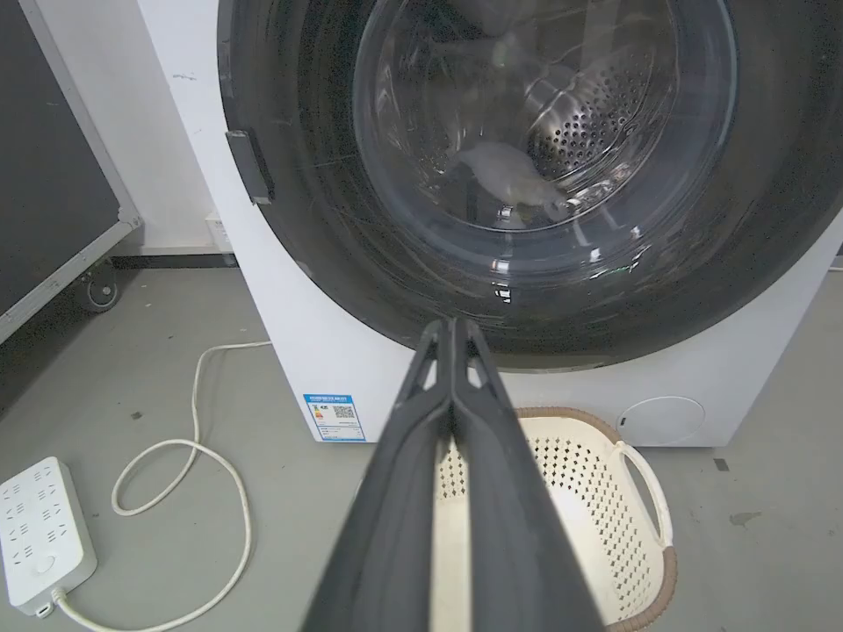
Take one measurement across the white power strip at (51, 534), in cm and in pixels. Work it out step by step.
Real span ≈ 11.5 cm
Edge pixels: (1, 550), (85, 525)
Apparent span = √((85 − 1)² + (550 − 525)²) = 88 px
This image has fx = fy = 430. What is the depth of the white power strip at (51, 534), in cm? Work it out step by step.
Depth = focal length × real span ÷ apparent span = 430 × 11.5 ÷ 88 = 56.2 cm
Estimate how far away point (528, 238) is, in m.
0.458
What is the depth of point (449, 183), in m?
0.427
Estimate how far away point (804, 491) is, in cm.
58.1
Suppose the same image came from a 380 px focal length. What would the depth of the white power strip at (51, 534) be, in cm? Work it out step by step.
Depth = focal length × real span ÷ apparent span = 380 × 11.5 ÷ 88 = 49.7 cm
